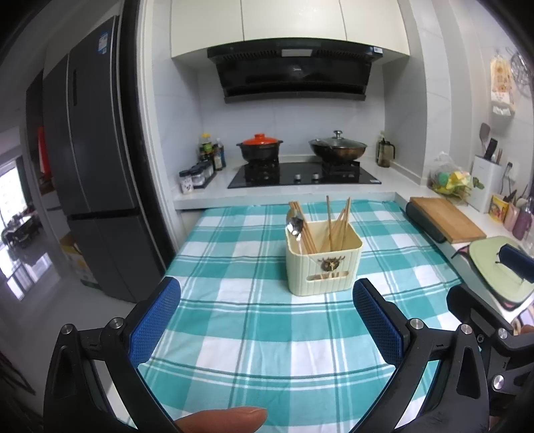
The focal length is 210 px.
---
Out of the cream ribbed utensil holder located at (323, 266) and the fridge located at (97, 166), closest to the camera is the cream ribbed utensil holder.
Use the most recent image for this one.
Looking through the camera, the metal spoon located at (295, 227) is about 479 millimeters away.
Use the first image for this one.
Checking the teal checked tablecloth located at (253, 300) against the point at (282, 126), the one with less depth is the teal checked tablecloth located at (253, 300).
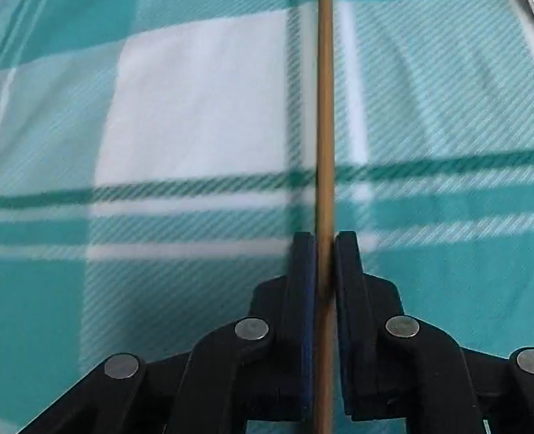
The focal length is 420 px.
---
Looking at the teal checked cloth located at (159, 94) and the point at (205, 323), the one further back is the teal checked cloth located at (159, 94).
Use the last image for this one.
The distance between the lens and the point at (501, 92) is 131 millimeters.
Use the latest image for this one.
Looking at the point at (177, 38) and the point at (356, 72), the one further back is the point at (177, 38).
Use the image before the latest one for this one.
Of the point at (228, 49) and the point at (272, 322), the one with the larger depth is the point at (228, 49).
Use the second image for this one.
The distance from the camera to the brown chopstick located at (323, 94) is 146 millimeters.
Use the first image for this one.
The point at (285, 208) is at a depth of 846 millimeters.
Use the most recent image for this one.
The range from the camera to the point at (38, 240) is 156 millimeters.
